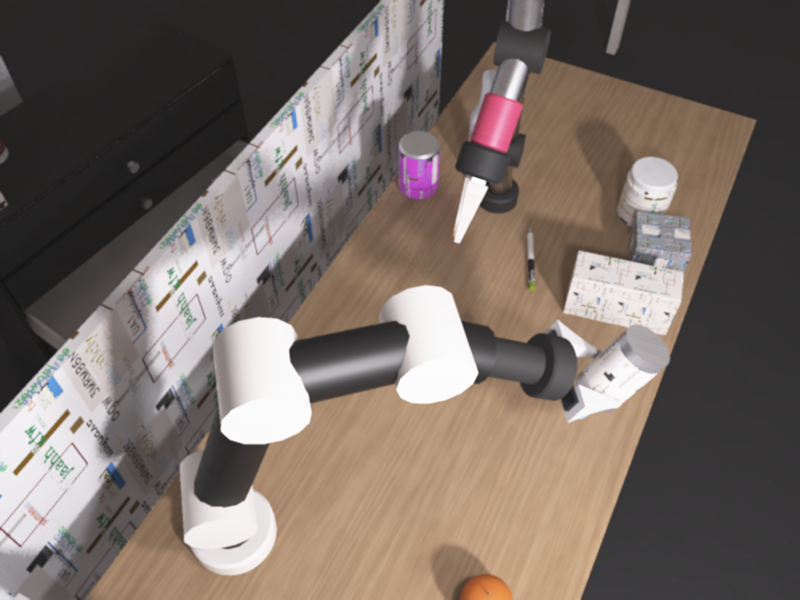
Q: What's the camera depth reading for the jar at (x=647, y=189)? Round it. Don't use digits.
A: Four feet
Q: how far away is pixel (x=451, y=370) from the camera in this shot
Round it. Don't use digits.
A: Three feet
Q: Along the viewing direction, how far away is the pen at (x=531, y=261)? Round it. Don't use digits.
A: Five feet
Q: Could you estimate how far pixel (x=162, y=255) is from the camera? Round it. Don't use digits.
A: Four feet
